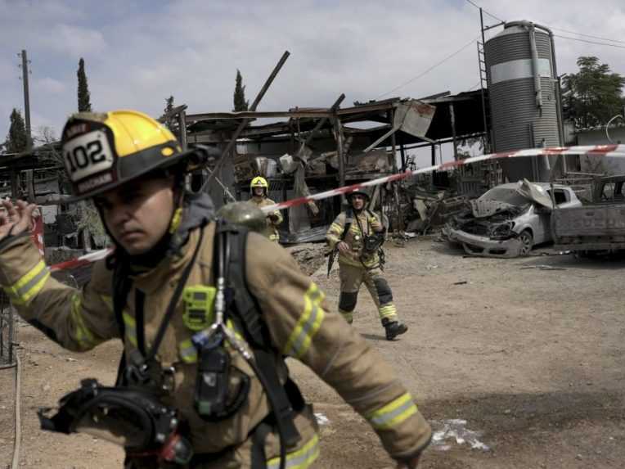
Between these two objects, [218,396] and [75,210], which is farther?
[75,210]

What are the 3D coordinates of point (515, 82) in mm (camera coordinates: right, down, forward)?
(6847, -5126, 21240)

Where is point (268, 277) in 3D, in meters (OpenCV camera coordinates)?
(-0.12, 0.11, 1.72)

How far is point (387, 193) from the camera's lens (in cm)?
1912

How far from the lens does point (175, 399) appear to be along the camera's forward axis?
1764 mm

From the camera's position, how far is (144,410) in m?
1.65

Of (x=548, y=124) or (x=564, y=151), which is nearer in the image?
(x=564, y=151)

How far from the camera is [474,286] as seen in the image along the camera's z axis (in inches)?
441

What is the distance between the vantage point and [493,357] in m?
6.42

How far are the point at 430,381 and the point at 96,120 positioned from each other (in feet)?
15.2

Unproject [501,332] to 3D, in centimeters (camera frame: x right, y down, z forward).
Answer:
(225, 116, 749)

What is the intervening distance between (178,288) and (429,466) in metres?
2.72

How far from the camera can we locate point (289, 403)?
1.80m

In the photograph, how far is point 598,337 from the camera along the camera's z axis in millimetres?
6890

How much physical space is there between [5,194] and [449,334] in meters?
23.1

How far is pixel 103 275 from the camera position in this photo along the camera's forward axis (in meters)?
2.03

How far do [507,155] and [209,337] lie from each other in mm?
3468

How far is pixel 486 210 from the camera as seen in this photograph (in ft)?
50.9

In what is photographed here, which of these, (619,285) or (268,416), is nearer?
(268,416)

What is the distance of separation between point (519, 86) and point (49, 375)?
18.7 m

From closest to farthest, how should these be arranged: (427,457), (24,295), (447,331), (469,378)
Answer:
(24,295) → (427,457) → (469,378) → (447,331)

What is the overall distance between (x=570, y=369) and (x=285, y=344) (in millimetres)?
4789

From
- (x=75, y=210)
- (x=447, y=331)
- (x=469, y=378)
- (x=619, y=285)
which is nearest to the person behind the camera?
(x=469, y=378)
